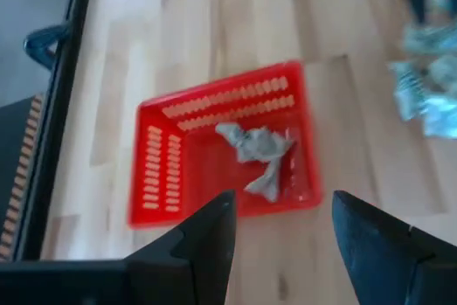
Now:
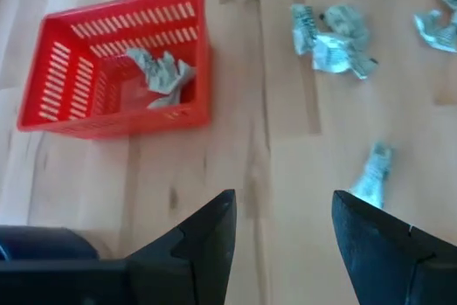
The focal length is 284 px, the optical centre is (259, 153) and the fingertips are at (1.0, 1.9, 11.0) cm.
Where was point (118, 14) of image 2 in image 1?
[209, 94]
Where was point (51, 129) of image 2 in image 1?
[154, 224]
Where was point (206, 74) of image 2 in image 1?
[308, 150]
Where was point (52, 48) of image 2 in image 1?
[148, 134]
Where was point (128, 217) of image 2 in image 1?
[232, 303]
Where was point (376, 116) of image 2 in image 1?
out of view
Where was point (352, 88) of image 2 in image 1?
out of view
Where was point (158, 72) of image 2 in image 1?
[251, 148]
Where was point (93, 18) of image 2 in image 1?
[185, 100]
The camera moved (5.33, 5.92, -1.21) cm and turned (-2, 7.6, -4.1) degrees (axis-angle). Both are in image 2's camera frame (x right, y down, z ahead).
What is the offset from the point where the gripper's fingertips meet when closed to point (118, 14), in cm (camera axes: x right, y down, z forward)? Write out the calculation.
Match in image 1: (209, 94)
Lens distortion: small
Without the rotation = (209, 94) rotated by (2, -7.6, 4.1) degrees = (173, 77)
Parallax in y = 77 - 14 = 63 px
Pixels from centre = 77 - 153 = -76 px
Depth = (focal length * move down - pixels from centre * move ahead) / parallax = (284 * 5.92 - (-76) * (-1.21)) / 63 = (1681.28 - 91.96) / 63 = 1589.32 / 63 = 25.2 cm
Right of the camera: about -12.7 cm
Down from the camera: about -12.5 cm
Offset = (right, down, depth) - fingertips = (-12.7, -12.5, 25.2) - (1.0, 1.9, 11.0) = (-13.7, -14.4, 14.2) cm
Between the fingers? no
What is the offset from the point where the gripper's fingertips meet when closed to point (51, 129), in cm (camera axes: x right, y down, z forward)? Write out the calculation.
Match in image 1: (154, 224)
Lens distortion: small
Without the rotation = (154, 224) rotated by (2, -7.6, 4.1) degrees = (105, 208)
Parallax in y = 208 - 129 = 79 px
Pixels from centre = 208 - 153 = 55 px
Depth = (focal length * move down - pixels from centre * move ahead) / parallax = (284 * 5.92 - 55 * (-1.21)) / 79 = (1681.28 - (-66.55)) / 79 = 1747.83 / 79 = 22.1 cm
Right of the camera: about -16.4 cm
Down from the camera: about -1.9 cm
Offset = (right, down, depth) - fingertips = (-16.4, -1.9, 22.1) - (1.0, 1.9, 11.0) = (-17.4, -3.8, 11.1) cm
Between the fingers? no
